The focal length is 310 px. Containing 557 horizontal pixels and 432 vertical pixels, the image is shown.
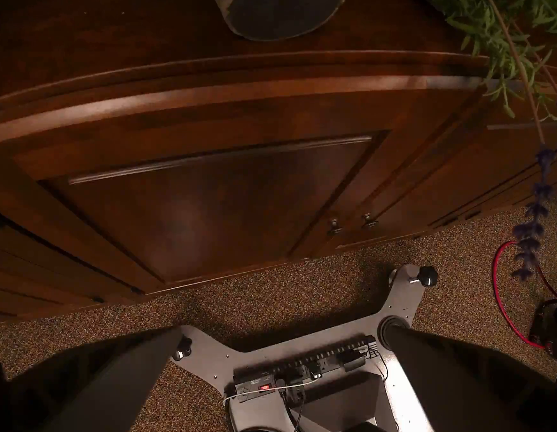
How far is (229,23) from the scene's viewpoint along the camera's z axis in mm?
166

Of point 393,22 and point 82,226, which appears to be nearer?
point 393,22

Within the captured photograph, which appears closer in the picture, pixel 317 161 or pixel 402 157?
pixel 317 161

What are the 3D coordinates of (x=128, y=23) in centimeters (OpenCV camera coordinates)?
(-9.5, -12.3, 18.6)

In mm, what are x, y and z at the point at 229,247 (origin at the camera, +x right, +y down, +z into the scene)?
(-82, 51, 519)

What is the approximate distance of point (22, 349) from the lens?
732mm

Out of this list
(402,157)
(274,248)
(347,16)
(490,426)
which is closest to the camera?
(490,426)

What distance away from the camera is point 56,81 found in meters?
0.164

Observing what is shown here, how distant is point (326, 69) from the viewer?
0.206 m

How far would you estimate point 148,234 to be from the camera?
0.375 meters

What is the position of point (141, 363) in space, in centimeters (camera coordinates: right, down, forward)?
(-4.3, 4.5, 9.0)

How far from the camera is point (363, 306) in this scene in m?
0.921

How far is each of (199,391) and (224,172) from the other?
714mm

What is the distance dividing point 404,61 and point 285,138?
10.5 cm

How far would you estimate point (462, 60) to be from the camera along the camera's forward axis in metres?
0.233

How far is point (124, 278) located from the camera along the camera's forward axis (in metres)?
0.537

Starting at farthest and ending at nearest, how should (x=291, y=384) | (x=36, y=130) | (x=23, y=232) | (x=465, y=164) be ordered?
(x=291, y=384)
(x=465, y=164)
(x=23, y=232)
(x=36, y=130)

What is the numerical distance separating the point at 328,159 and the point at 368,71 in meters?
0.102

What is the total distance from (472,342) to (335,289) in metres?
0.508

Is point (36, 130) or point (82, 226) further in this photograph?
point (82, 226)

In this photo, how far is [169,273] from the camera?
59.6 cm

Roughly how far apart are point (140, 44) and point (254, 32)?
69 millimetres

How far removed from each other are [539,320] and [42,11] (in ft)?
4.815
